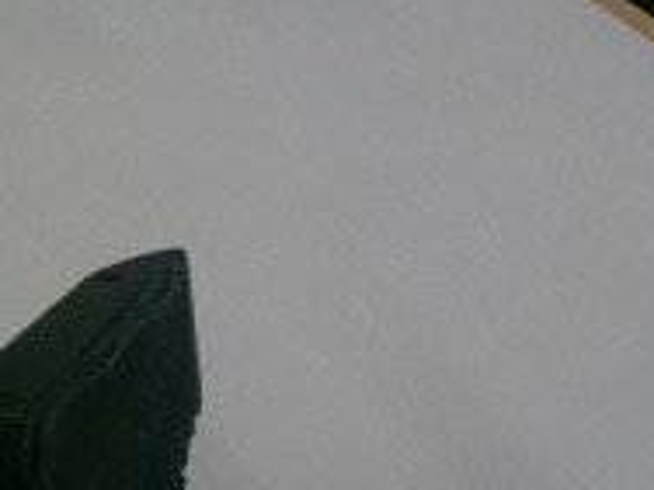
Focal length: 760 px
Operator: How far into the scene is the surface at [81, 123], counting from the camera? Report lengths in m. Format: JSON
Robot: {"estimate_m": 0.246}
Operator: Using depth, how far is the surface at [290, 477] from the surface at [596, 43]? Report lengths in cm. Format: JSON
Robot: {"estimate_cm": 32.3}
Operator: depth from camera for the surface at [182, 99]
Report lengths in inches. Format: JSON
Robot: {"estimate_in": 10.6}
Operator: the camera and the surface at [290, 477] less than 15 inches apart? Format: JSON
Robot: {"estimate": true}
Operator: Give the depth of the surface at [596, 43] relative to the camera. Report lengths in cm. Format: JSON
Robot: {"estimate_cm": 40.2}
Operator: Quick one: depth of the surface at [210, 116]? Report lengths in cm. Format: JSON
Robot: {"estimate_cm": 26.5}
